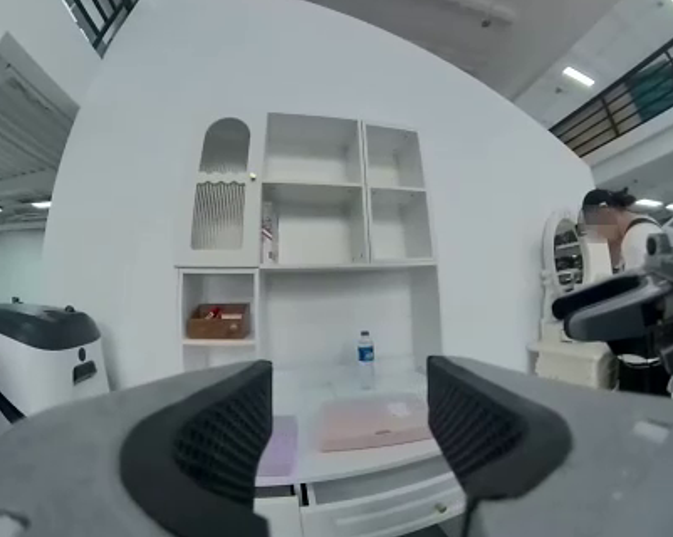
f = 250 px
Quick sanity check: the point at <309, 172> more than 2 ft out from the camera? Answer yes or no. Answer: yes
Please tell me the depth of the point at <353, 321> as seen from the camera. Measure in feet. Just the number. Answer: 3.9
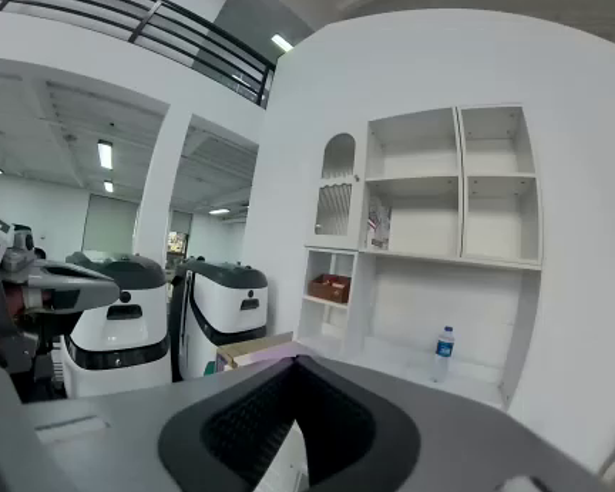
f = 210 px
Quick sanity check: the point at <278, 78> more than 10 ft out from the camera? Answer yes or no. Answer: no
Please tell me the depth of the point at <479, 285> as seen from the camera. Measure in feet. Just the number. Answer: 2.7
